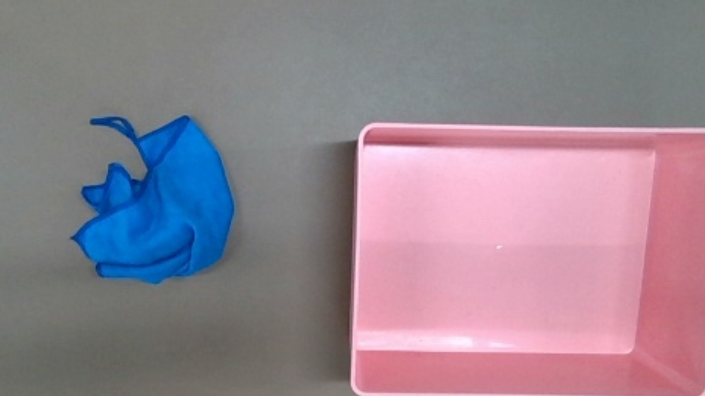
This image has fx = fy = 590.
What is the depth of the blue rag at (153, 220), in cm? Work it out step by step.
Actual span ≈ 15.7 cm
Edge pixels: (146, 280), (165, 125)
Span in pixels = √((165 − 146)² + (280 − 125)²) = 156 px
Depth = focal length × actual span ÷ span in pixels = 590 × 15.7 ÷ 156 = 59.4 cm
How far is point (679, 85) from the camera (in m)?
0.575
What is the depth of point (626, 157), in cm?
58.6
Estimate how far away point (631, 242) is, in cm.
59.9
